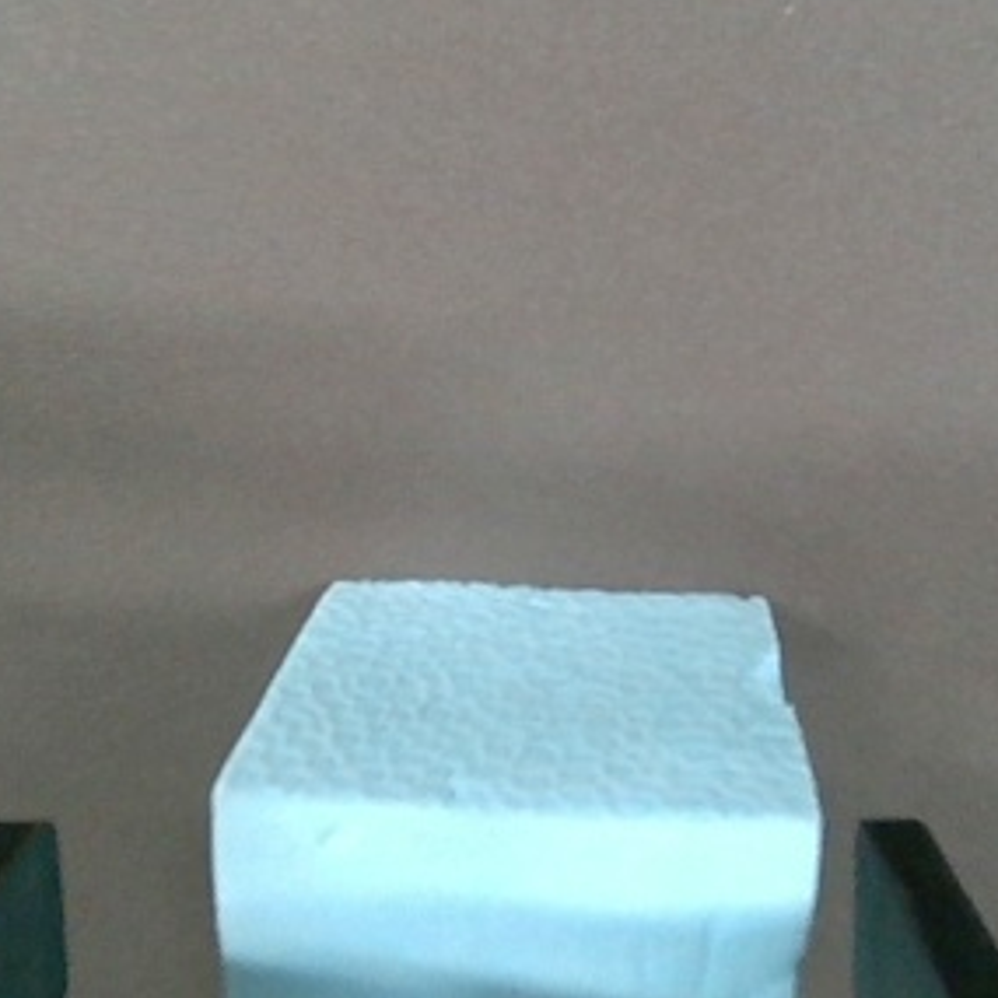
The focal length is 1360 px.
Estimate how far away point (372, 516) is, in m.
0.183
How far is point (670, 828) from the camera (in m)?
0.125
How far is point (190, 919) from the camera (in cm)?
19.6
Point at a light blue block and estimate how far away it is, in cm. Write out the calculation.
Pixel: (523, 821)
Opposite edges: (218, 903), (810, 903)
Size in pixels = 810 - 218 = 592 px
True size ≈ 5.6 cm
Distance = focal length × true size / size in pixels = 1360 × 5.6 / 592 = 12.9 cm
